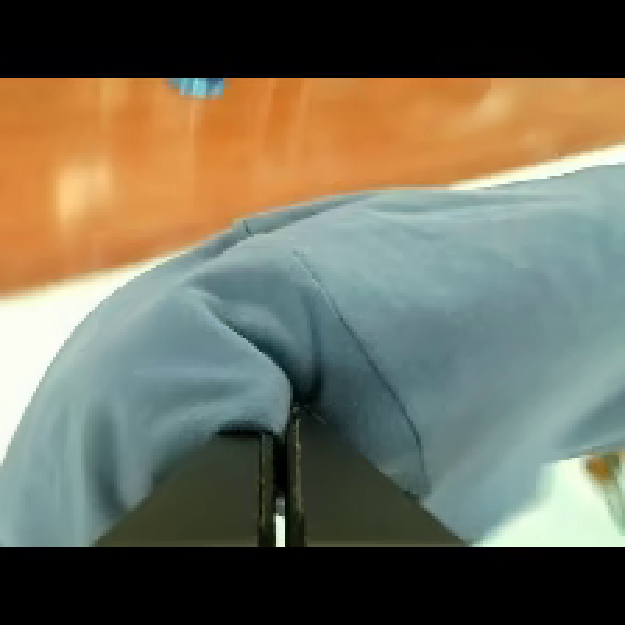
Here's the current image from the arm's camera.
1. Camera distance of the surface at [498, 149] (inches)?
That's 40.2 inches.
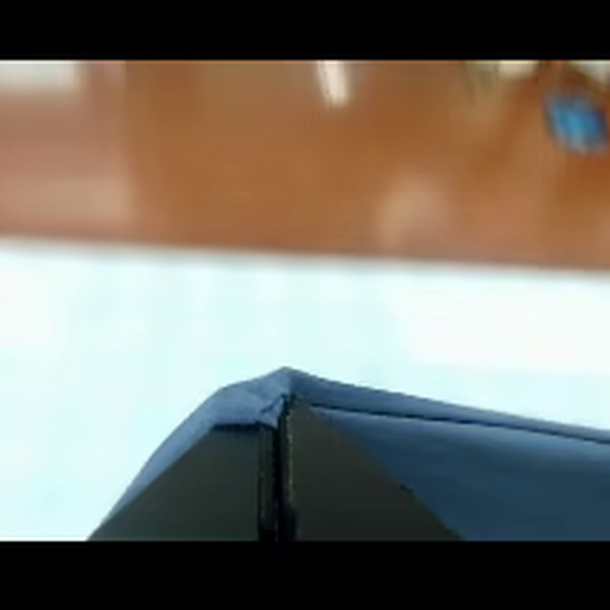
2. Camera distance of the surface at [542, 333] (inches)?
That's 32.2 inches.
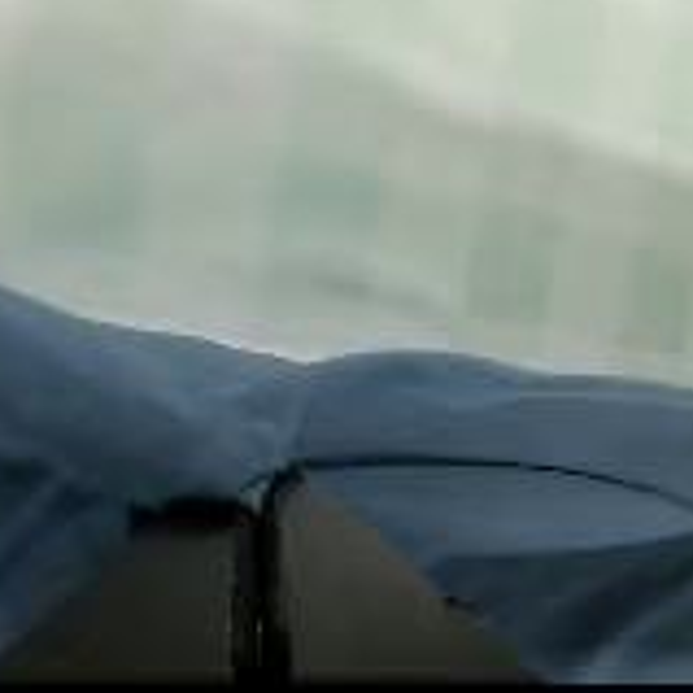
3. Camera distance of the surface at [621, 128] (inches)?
That's 14.7 inches.
